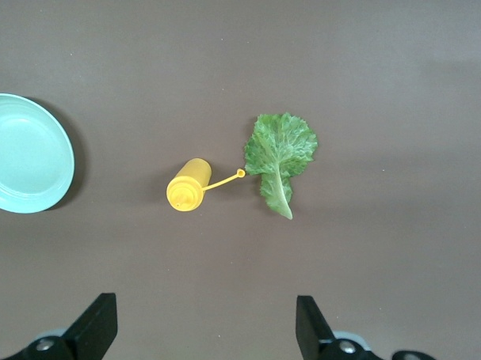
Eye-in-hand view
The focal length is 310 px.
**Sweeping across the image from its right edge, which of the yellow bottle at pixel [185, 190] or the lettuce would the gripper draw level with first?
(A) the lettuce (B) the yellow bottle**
A

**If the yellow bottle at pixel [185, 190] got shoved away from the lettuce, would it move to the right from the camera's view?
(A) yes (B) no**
B

